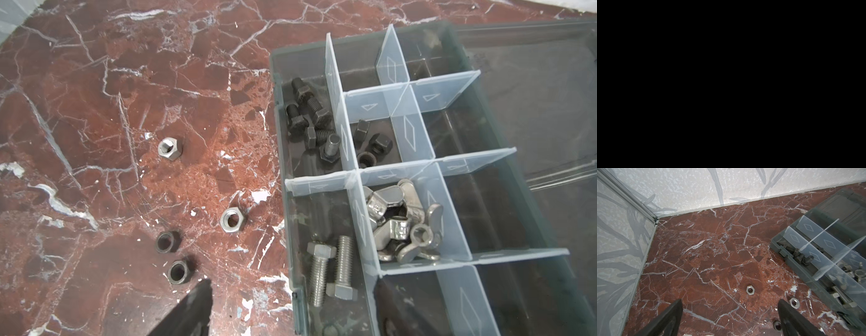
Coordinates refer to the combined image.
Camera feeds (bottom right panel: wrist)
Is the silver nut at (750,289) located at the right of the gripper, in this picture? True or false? True.
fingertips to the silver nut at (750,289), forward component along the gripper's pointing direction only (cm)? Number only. 15.2
